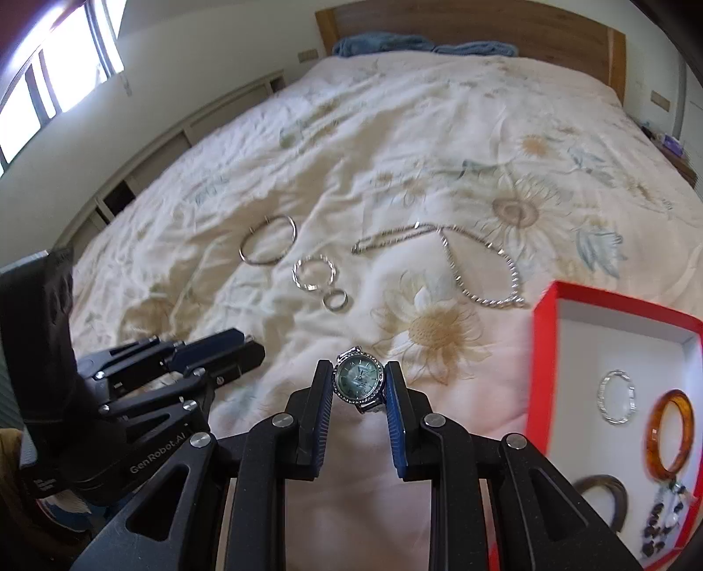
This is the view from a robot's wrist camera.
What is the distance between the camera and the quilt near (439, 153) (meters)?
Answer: 0.315 meters or so.
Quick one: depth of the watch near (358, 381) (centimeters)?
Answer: Around 11.8 centimeters.
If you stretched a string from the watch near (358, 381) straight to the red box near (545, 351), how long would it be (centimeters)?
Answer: The distance is about 10.6 centimeters.
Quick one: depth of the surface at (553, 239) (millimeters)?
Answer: Its depth is about 199 millimeters.
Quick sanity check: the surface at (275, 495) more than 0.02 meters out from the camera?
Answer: Yes.
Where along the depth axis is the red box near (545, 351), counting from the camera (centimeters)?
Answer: The red box near (545, 351) sits about 12.5 centimeters away.
